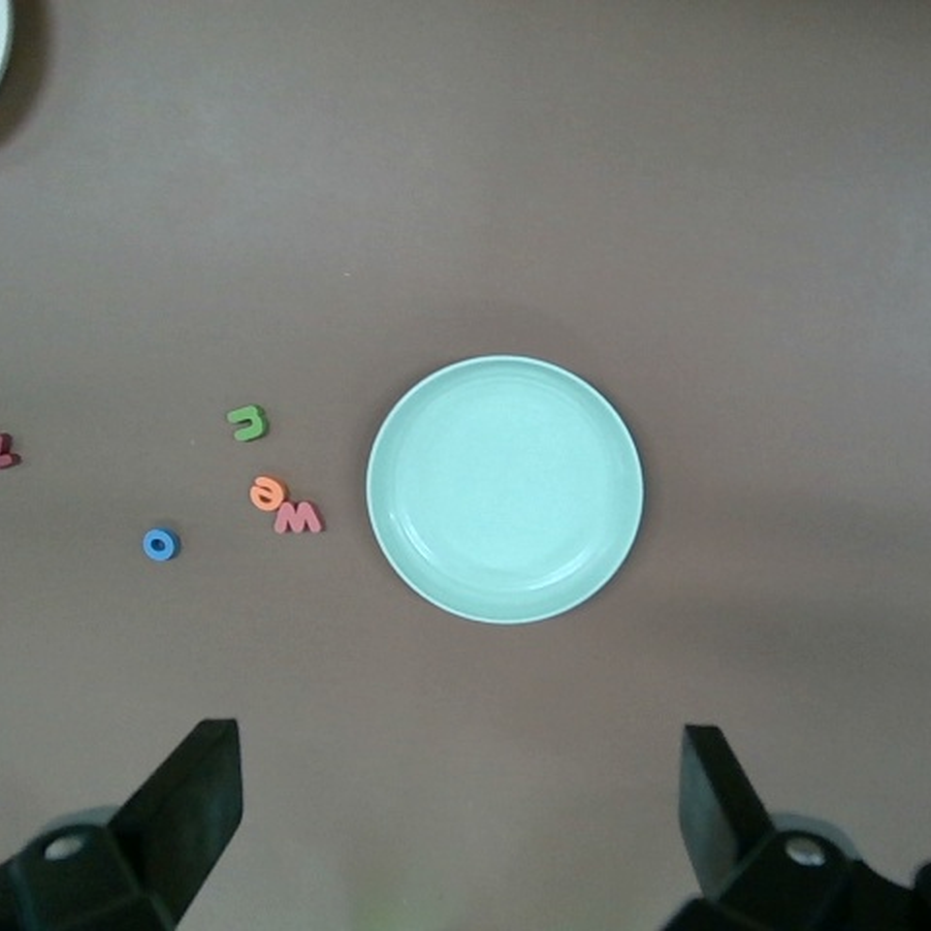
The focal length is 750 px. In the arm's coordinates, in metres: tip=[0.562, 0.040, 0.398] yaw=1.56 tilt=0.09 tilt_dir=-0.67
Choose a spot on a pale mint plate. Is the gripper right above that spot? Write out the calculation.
Pale mint plate: at (505, 470)
Spot straight below the gripper: (527, 447)
Gap right in the picture: about -0.017 m
Gap up in the picture: about -0.017 m
Picture right, in the arm's axes = (cos(yaw), sin(yaw)) = (cos(1.56), sin(1.56)) = (0.011, 1.000)
Picture up, in the arm's axes = (-sin(yaw), cos(yaw)) = (-1.000, 0.011)
Move = gap right * picture right + gap up * picture up = -0.017 * (0.011, 1.000) + (-0.017) * (-1.000, 0.011) = (0.017, -0.017) m
Target = tip + move = (0.562, 0.040) + (0.017, -0.017) = (0.579, 0.023) m
Length of the move = sqrt(0.017^2 + (-0.017)^2) = 0.024 m
Lined up (within 0.02 m)? 0.024 >= 0.02, so no
